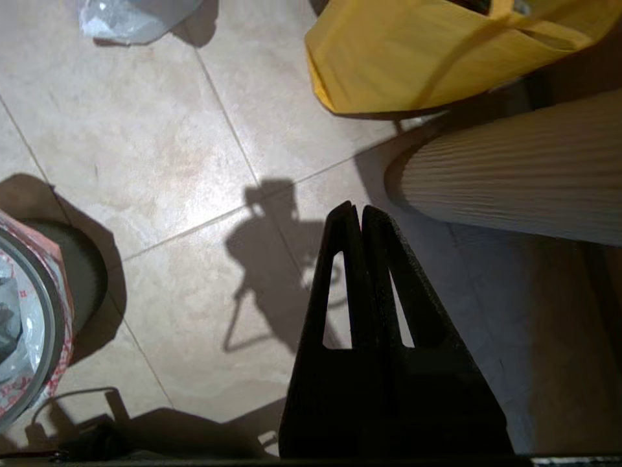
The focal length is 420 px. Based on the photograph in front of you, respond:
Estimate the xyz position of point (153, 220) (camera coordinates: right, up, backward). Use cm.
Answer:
(-26.2, 2.1, -70.4)

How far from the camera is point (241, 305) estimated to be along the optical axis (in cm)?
74.7

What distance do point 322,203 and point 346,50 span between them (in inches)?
10.31

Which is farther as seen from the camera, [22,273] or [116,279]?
[116,279]

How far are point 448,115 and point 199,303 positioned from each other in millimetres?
568

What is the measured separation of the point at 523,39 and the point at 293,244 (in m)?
0.47

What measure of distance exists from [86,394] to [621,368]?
106.3 cm

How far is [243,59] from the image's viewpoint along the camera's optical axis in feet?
2.28

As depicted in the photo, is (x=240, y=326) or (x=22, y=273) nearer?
(x=22, y=273)

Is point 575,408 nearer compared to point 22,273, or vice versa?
point 22,273

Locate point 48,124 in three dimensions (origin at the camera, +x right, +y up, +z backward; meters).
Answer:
(-0.406, 0.169, -0.660)

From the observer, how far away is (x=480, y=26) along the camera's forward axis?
0.44 m

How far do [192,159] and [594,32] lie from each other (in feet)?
1.91

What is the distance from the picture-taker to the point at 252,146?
71.8cm

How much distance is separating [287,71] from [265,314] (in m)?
0.43

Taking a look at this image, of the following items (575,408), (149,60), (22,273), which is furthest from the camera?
(575,408)

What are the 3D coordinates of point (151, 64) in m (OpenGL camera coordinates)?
(-0.253, 0.269, -0.674)

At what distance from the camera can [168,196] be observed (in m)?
0.70

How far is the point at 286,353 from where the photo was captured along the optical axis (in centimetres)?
77.1

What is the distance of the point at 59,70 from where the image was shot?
2.144 ft

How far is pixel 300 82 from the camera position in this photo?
2.350 ft

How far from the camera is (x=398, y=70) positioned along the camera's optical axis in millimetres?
570

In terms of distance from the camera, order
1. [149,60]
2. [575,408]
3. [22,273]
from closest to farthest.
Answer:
[22,273] → [149,60] → [575,408]
